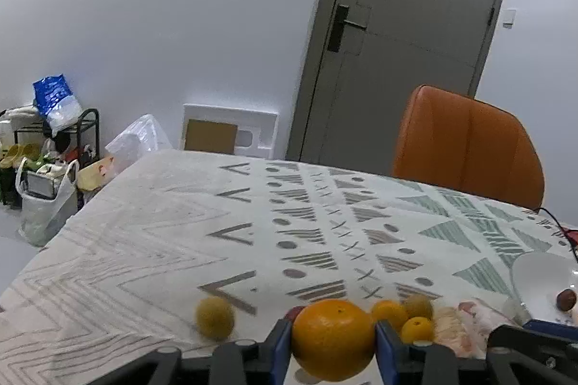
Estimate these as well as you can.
(1) Give your best guess for how wide the yellowish-green round fruit at column 214, row 317 is. Measure in inches. Reply in plain English.
Solution: I'd say 1.1 inches.
(2) The orange chair at column 468, row 145 is how far from the camera? Measure in inches. Reply in plain English.
Solution: I'd estimate 33.1 inches.
(3) Which sits in front relative to the camera, the whole orange at column 333, row 338 or the yellowish-green round fruit at column 214, row 317? Reply in plain English.
Solution: Going with the whole orange.
